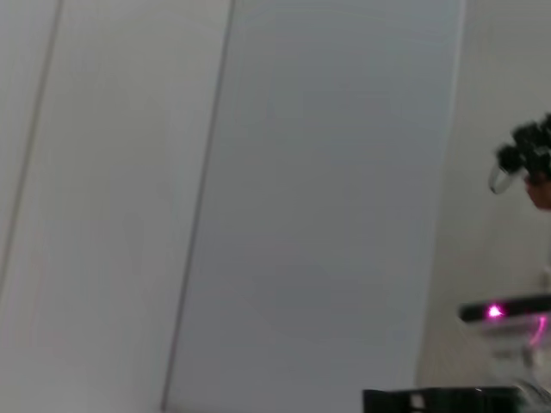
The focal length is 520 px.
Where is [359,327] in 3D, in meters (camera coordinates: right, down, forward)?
(0.132, 0.175, 0.777)

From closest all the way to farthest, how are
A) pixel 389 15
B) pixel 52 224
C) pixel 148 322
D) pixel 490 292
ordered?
1. pixel 52 224
2. pixel 148 322
3. pixel 389 15
4. pixel 490 292

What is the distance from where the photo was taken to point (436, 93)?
0.814 m

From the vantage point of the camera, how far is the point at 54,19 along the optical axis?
0.506 meters

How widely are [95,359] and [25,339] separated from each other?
0.427 feet

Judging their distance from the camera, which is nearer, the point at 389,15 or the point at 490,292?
the point at 389,15

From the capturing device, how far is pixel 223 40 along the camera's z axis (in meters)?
0.880

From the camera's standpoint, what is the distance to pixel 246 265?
82.1 cm

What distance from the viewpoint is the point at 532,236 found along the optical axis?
1741 mm

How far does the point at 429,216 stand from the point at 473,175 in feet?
3.664

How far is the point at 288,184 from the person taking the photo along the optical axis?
0.831 m

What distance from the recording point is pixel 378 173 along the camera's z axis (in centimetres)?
80.9

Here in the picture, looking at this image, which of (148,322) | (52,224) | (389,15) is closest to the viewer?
(52,224)

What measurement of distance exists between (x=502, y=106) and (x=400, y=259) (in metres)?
1.248

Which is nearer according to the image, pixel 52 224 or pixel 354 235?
pixel 52 224

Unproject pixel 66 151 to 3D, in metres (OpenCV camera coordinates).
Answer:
(-0.208, -0.060, 0.541)

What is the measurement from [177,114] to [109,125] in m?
0.165

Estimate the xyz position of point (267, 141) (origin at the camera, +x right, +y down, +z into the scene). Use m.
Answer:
(-0.004, -0.110, 0.849)

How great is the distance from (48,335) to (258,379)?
0.347m

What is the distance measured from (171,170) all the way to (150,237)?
104 millimetres

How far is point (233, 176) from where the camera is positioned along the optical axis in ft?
2.790

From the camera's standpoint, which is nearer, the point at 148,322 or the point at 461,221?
the point at 148,322

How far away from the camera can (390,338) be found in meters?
0.768
